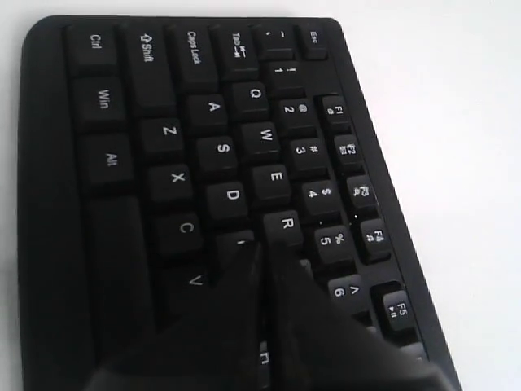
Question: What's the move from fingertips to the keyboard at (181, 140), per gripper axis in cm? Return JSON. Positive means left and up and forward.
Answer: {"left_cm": 3.1, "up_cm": 3.4, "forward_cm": 4.8}

